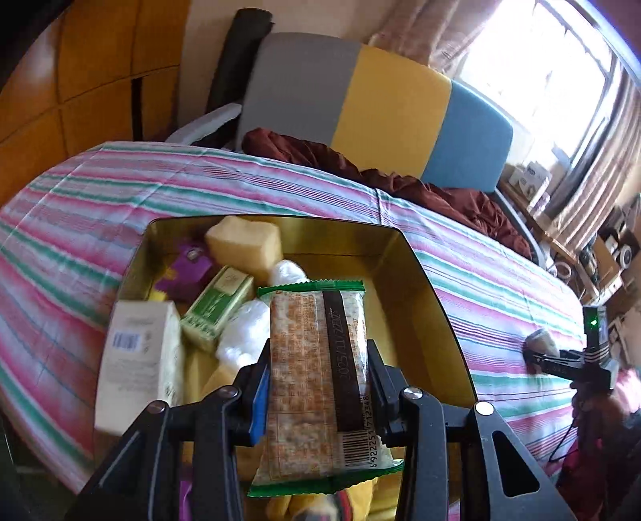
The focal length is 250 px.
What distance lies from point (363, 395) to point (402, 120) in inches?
37.76

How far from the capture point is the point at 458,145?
0.762 m

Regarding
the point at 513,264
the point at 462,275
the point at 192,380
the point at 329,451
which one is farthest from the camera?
the point at 513,264

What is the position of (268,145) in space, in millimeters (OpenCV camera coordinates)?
(-105, -284, 454)

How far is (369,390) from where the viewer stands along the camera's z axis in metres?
0.090

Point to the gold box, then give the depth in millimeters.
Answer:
[425, 297], 228 millimeters

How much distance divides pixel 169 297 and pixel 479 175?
113.8 cm

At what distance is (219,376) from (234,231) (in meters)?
0.120

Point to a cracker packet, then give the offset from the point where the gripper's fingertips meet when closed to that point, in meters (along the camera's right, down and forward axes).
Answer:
[321,381], offset (0.001, 0.006, -0.038)

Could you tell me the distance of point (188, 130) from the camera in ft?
1.696

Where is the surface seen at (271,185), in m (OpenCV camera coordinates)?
(-0.076, -0.150, 0.366)

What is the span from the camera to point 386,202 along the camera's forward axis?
16.43 inches

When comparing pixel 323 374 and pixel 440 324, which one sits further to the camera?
pixel 440 324

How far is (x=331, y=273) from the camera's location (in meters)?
0.277

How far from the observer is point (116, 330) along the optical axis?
0.423 feet

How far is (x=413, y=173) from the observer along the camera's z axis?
34.03 inches

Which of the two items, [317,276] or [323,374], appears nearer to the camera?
[323,374]

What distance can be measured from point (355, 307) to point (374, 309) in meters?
0.151

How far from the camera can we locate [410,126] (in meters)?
0.746
